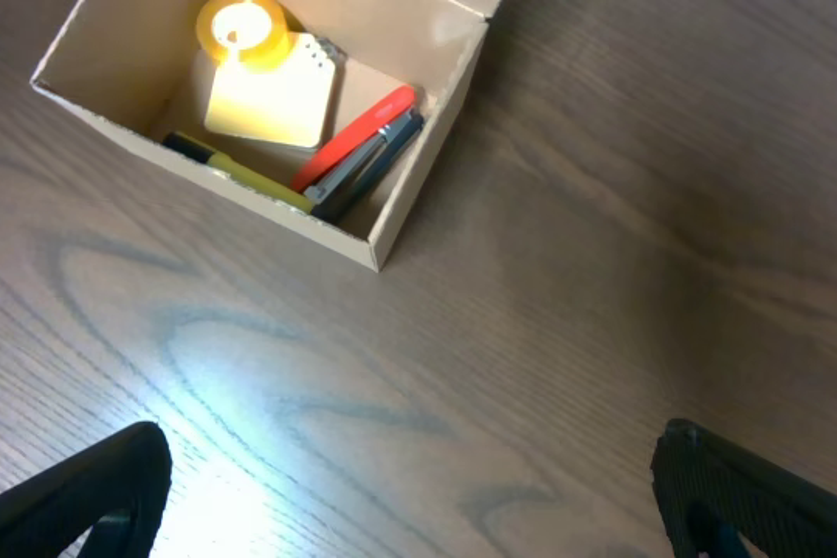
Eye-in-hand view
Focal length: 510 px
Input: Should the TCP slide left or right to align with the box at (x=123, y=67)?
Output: left
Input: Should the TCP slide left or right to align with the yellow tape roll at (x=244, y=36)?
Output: left
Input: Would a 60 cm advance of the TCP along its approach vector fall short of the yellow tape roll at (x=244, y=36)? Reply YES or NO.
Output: NO
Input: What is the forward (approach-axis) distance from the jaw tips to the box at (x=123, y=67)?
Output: around 0.246 m
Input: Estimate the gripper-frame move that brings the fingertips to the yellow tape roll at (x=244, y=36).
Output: left 0.109 m, up 0.079 m and forward 0.295 m
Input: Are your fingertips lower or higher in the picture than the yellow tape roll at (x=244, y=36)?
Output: lower
